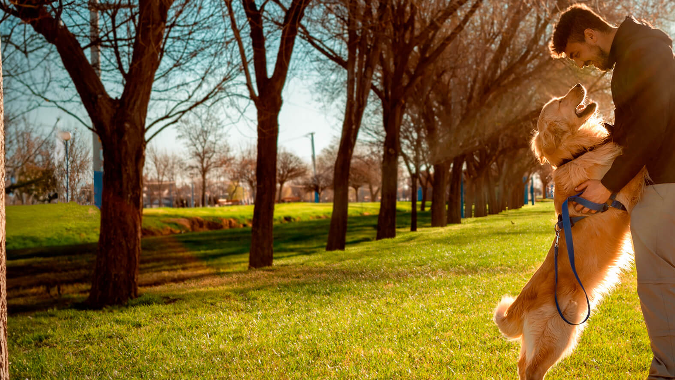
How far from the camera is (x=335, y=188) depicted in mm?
14658

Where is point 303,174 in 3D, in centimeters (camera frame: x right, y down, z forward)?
(-428, -193, 6518)

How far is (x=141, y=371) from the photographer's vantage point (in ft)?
13.6

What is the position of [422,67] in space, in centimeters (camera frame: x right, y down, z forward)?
(278, -399, 1677)

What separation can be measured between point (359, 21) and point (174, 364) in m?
10.2

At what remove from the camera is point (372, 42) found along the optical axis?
51.2 feet

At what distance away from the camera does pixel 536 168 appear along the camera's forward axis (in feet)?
167

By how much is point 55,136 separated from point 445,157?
52.4 ft

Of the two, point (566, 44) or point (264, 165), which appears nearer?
point (566, 44)

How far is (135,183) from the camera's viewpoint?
7.32 m

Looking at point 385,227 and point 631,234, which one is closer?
point 631,234

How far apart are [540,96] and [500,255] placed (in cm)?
1154

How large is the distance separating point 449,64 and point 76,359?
64.4 ft

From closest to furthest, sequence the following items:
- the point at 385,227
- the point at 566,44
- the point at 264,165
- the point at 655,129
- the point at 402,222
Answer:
the point at 655,129 → the point at 566,44 → the point at 264,165 → the point at 385,227 → the point at 402,222

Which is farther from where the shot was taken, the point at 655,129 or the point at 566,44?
the point at 566,44

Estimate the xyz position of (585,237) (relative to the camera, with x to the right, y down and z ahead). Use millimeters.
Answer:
(1523, 292, 3145)

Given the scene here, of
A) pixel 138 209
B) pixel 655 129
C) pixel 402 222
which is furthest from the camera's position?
pixel 402 222

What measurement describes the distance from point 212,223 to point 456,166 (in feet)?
51.3

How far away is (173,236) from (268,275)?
16.8 metres

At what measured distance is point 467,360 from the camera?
13.1 ft

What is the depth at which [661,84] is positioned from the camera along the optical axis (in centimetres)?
282

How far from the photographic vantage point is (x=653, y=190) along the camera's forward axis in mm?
2862

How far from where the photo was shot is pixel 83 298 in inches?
336
